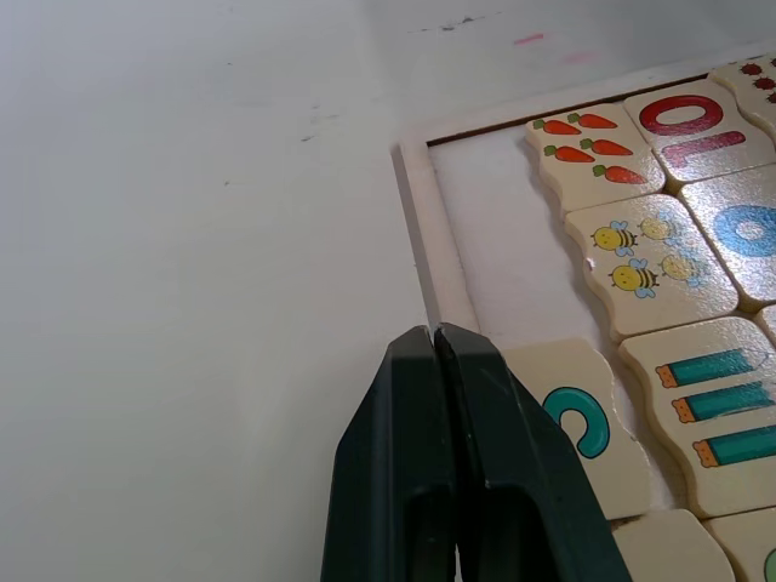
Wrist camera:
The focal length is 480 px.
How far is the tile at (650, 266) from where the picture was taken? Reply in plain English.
The distance from the camera to the tile at (650, 266) is 11.0 centimetres.
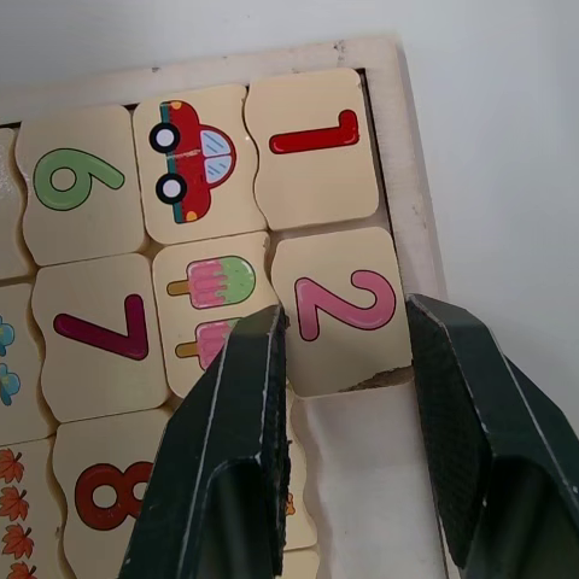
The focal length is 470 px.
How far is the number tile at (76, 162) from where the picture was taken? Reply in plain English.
The distance from the camera to the number tile at (76, 162) is 10.8 centimetres.
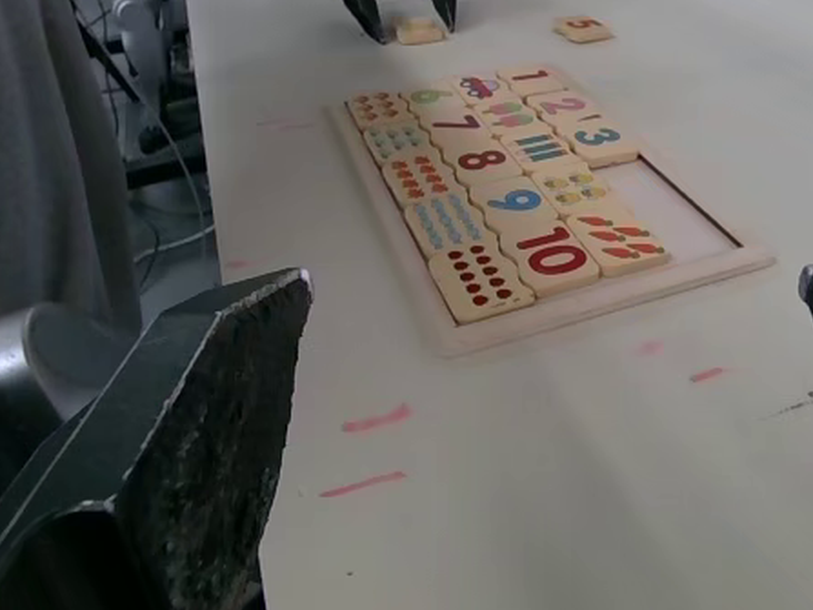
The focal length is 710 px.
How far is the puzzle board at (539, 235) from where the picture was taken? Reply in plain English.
The distance from the camera to the puzzle board at (539, 235) is 27.0 centimetres.
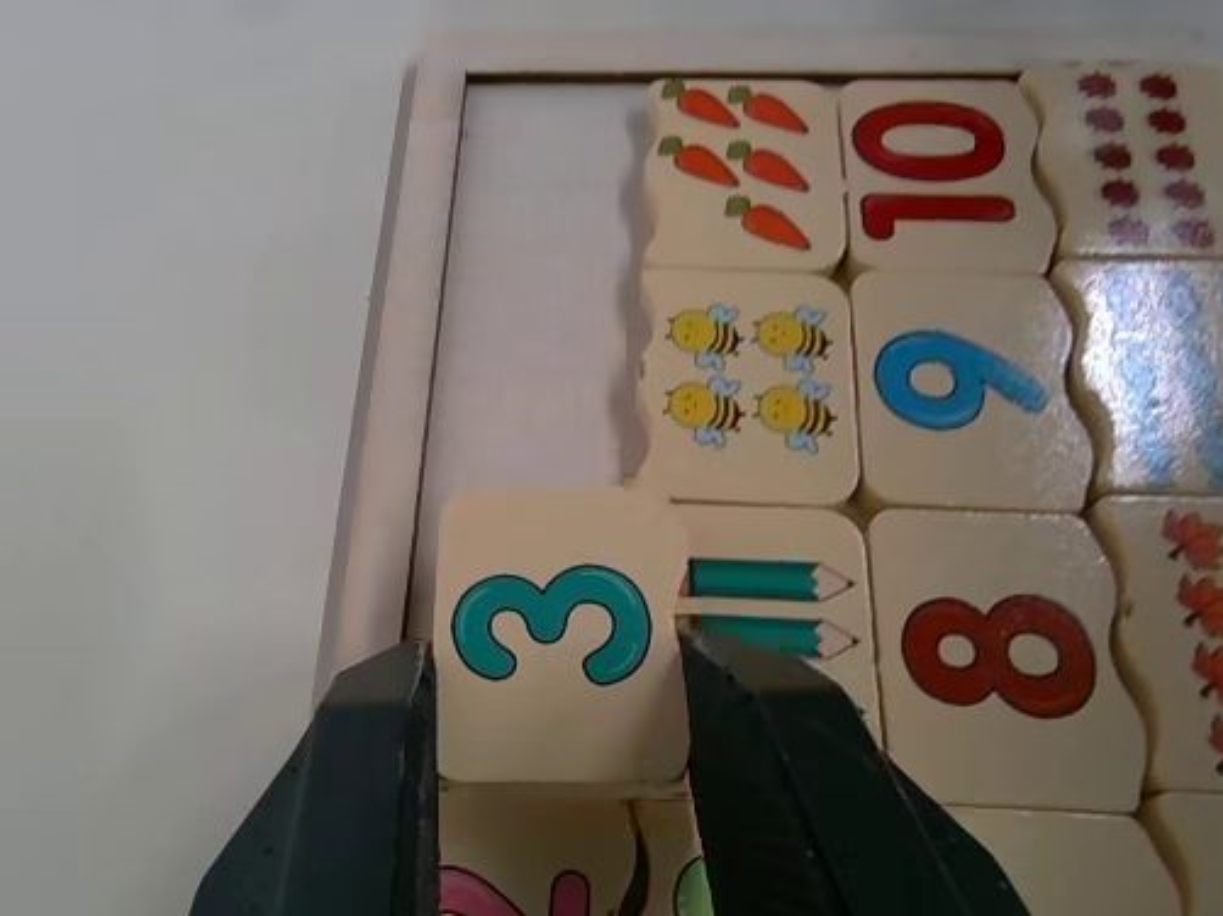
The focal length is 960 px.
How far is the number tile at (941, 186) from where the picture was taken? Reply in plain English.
The distance from the camera to the number tile at (941, 186) is 13.6 centimetres.
